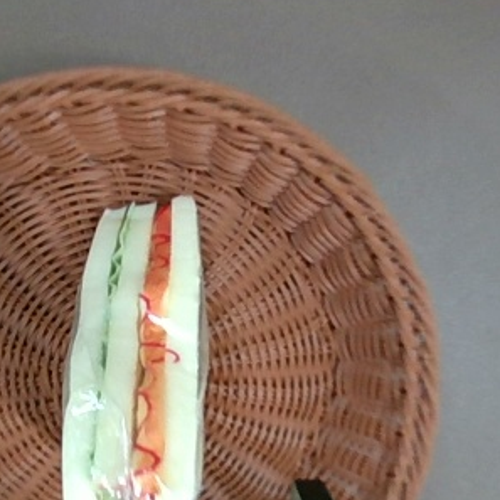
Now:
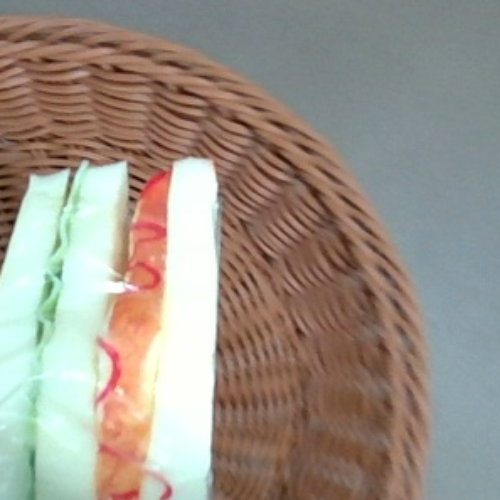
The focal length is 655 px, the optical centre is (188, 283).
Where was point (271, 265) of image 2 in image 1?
[310, 269]
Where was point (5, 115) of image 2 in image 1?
[94, 142]
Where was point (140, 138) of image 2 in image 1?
[204, 162]
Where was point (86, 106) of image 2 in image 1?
[161, 137]
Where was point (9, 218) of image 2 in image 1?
[92, 226]
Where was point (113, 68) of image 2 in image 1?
[186, 110]
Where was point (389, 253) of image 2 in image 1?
[409, 266]
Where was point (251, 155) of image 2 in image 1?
[296, 181]
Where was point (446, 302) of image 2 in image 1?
[461, 304]
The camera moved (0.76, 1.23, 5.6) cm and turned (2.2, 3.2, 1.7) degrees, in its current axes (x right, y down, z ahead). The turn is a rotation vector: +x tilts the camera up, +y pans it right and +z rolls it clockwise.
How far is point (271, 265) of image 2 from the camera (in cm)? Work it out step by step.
Same point in image 1: (310, 269)
Lens distortion: small
With the camera's turn undone = (310, 269) rotated by (-2.2, -3.2, -1.7) degrees = (272, 291)
Shift in y = 291 − 265 = 26 px
Pixels from centre = 291 − 283 = 8 px
Depth = (focal length × move down − pixels from centre × move ahead) / shift = (655 × 1.23 − 8 × 5.6) / 26 = (805.65 − 44.8) / 26 = 760.85 / 26 = 29.3 cm
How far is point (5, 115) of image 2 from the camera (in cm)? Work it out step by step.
Same point in image 1: (94, 142)
Lens distortion: small
With the camera's turn undone = (94, 142) rotated by (-2.2, -3.2, -1.7) degrees = (53, 170)
Shift in y = 170 − 115 = 55 px
Pixels from centre = 170 − 283 = -113 px
Depth = (focal length × move down − pixels from centre × move ahead) / shift = (655 × 1.23 − (-113) × 5.6) / 55 = (805.65 − (-632.8)) / 55 = 1438.45 / 55 = 26.2 cm
